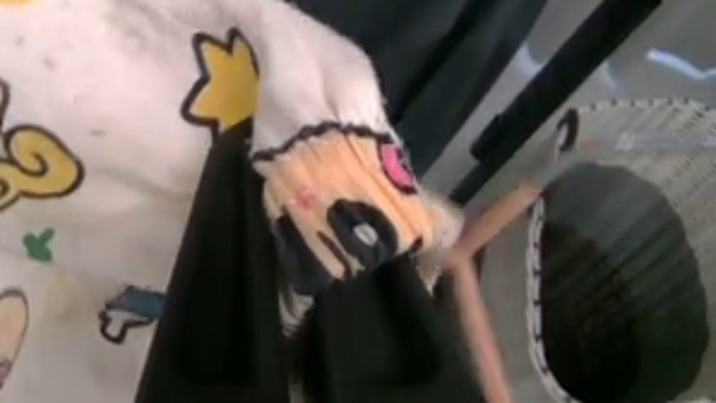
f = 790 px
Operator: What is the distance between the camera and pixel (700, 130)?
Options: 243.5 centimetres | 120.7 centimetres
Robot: 120.7 centimetres
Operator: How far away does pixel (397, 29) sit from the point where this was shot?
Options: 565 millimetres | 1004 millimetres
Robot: 565 millimetres
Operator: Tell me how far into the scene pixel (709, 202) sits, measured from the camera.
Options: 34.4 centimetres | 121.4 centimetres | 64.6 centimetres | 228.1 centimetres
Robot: 121.4 centimetres
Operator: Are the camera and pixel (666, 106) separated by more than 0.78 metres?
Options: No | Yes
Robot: Yes
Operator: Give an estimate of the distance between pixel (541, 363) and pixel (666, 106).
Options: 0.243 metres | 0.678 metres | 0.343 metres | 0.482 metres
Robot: 0.482 metres
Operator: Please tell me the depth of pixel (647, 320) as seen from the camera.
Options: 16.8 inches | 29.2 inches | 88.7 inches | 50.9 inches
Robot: 50.9 inches
